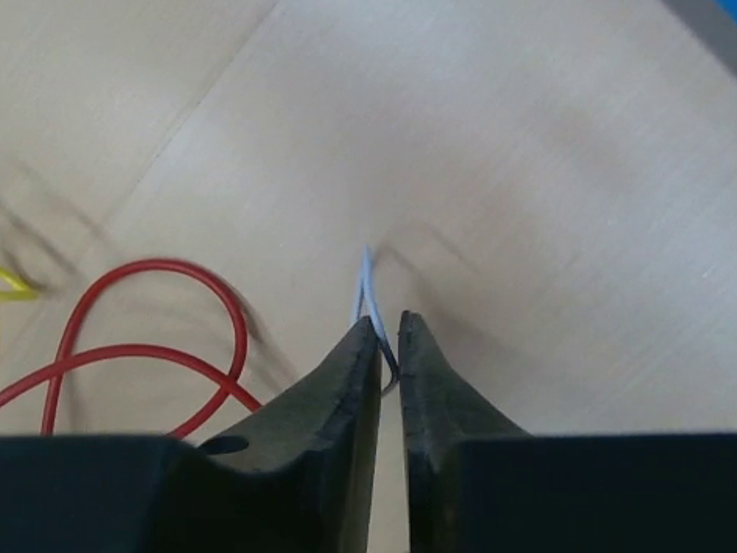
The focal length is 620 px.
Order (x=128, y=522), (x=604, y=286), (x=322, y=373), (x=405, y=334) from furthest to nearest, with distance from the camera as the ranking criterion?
(x=604, y=286)
(x=405, y=334)
(x=322, y=373)
(x=128, y=522)

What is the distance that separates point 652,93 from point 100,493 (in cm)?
14.7

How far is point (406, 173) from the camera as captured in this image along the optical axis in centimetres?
16.0

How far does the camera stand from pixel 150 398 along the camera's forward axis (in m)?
0.194

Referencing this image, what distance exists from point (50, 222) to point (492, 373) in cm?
13.6

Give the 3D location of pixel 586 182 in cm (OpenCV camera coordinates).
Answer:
(5.5, -2.4, 15.0)

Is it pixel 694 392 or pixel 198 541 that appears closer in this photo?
pixel 198 541

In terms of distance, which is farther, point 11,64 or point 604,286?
point 11,64

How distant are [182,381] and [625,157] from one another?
0.141 metres

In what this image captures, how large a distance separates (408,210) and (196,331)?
73mm

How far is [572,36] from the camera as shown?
0.469ft

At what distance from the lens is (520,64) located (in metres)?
0.147

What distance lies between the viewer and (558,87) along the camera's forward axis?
146mm

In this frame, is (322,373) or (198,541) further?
(322,373)

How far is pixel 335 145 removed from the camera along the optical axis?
0.162 meters

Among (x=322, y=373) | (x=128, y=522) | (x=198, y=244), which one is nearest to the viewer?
(x=128, y=522)

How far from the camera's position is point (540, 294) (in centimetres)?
15.9

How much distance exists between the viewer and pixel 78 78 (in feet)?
0.572

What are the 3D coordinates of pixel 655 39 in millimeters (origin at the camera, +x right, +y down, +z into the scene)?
(68, -57, 139)

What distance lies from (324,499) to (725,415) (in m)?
0.135

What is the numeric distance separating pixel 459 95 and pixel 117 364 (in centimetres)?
13.0

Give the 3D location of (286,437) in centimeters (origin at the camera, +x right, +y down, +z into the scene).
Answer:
(-1.0, 2.0, 7.8)

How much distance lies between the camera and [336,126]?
16.1cm
